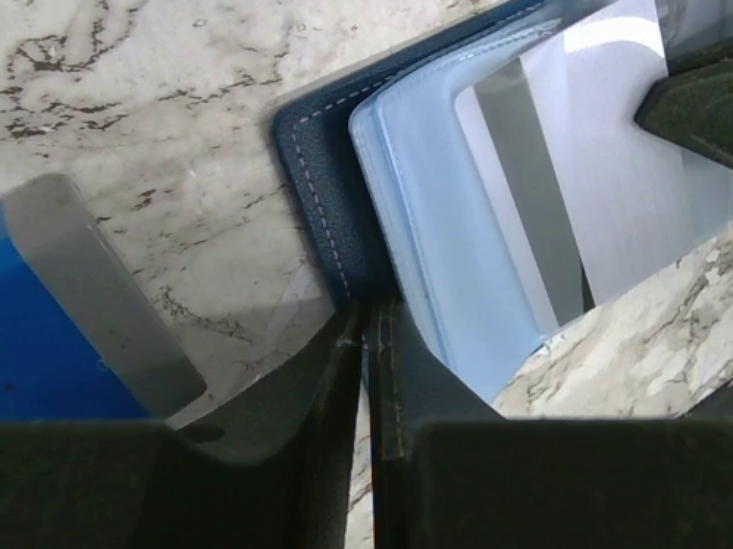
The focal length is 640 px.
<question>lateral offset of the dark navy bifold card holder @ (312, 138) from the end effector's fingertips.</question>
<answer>left by 0.010m</answer>
